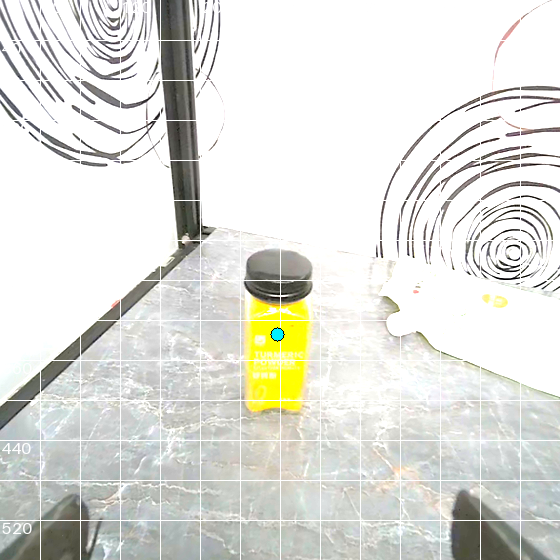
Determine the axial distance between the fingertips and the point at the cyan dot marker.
0.145 meters
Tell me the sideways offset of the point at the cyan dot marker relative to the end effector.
0.006 meters right
